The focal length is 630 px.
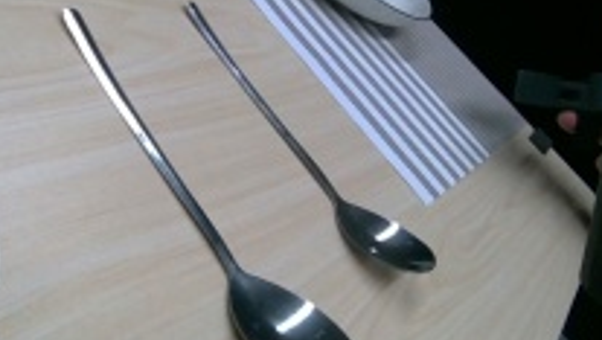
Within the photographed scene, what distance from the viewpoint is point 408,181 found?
0.378 meters

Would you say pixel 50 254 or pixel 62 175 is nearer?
pixel 50 254

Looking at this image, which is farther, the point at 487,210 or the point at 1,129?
the point at 487,210

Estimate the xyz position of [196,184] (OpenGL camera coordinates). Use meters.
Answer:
(-0.042, -0.006, -0.251)

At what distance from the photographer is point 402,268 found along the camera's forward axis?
28.4 cm

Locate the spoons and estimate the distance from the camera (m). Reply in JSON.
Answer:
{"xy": [199, 219], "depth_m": 0.237}

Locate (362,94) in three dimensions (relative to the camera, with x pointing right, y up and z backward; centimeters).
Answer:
(3.9, 5.0, -41.6)

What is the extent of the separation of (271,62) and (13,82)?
170 mm

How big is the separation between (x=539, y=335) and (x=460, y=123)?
7.51 inches

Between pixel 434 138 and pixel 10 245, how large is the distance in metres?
0.327

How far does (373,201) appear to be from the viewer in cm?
33.6

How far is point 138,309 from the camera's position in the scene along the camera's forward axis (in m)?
0.197

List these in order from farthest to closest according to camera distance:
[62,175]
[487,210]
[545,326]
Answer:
1. [487,210]
2. [545,326]
3. [62,175]

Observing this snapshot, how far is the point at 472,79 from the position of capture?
2.004 feet

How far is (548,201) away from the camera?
520mm

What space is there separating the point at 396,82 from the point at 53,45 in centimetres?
28.2

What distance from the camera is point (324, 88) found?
0.385 m

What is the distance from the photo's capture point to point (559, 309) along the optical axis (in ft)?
1.326
